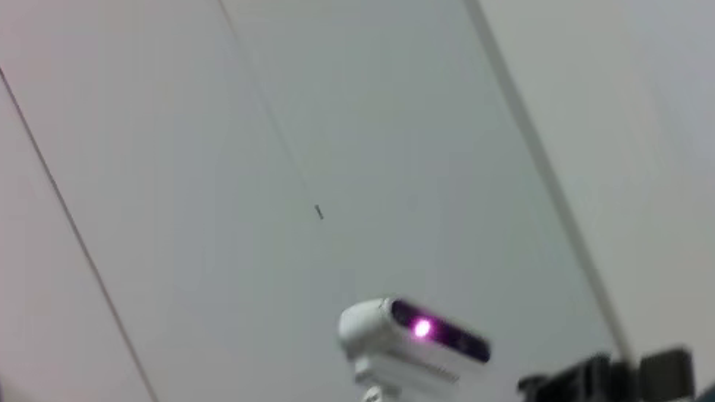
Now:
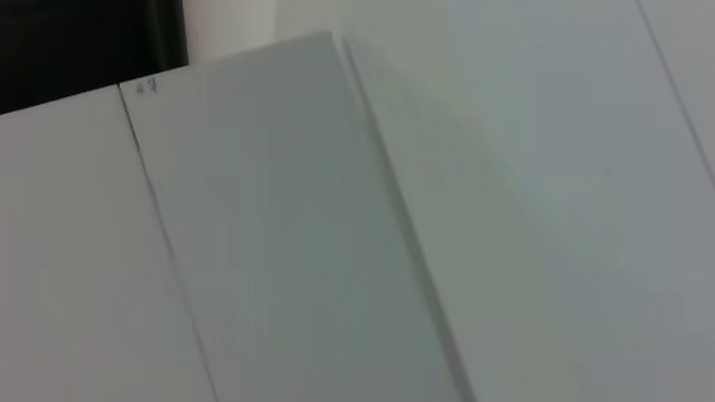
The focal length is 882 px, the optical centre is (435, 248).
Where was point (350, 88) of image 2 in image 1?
out of view
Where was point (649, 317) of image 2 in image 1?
out of view
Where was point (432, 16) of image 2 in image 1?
out of view
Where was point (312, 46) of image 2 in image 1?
out of view
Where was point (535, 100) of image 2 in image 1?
out of view
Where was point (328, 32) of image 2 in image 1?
out of view
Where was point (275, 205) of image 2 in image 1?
out of view
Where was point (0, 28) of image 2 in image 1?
out of view
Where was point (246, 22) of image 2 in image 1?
out of view
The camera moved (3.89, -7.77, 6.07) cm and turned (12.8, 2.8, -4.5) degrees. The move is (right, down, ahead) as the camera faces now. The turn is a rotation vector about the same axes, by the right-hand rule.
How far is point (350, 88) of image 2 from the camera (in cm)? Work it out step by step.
In image 1: out of view, so can't triangulate
Depth ≈ 142.4 cm
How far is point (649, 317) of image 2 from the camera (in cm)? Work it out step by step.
In image 1: out of view, so can't triangulate
Depth ≈ 72.6 cm
